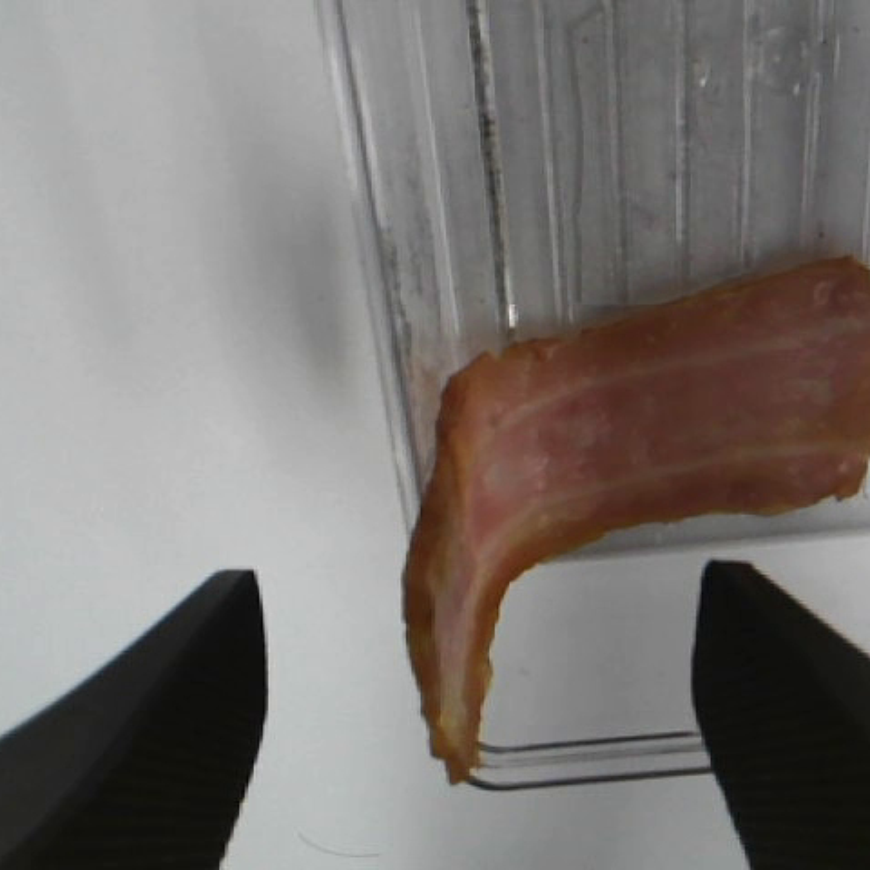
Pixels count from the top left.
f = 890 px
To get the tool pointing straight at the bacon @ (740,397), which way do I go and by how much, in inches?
Slide 1.9 inches right and 0.5 inches up.

